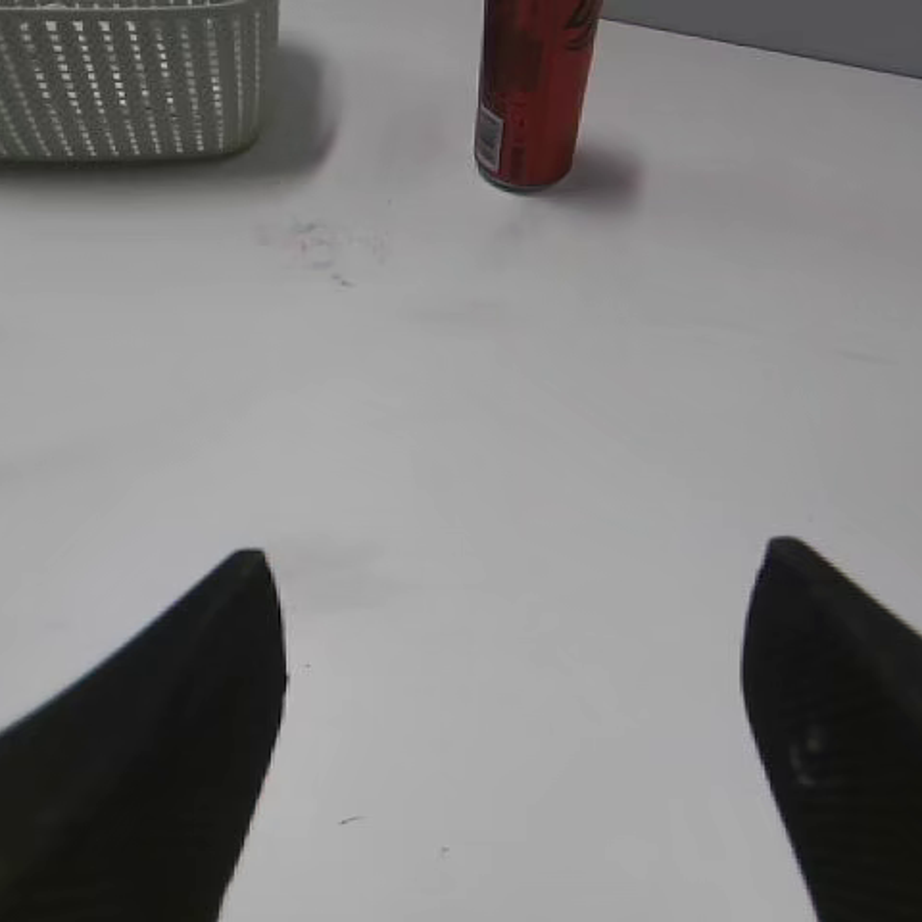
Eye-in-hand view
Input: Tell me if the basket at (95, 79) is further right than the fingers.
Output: No
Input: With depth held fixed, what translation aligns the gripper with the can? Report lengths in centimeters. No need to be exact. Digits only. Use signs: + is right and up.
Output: 1, 3
